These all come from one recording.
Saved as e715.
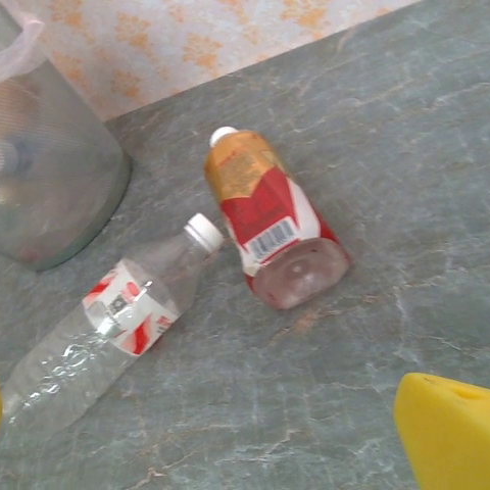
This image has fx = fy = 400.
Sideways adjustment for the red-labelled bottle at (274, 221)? Estimate: 4.9 cm right.
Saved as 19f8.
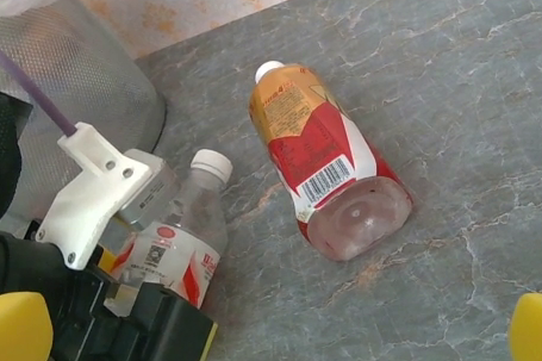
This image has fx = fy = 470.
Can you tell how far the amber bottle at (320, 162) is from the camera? The amber bottle at (320, 162) sits about 27.1 cm away.
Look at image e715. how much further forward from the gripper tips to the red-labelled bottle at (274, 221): The red-labelled bottle at (274, 221) is 16.6 cm ahead.
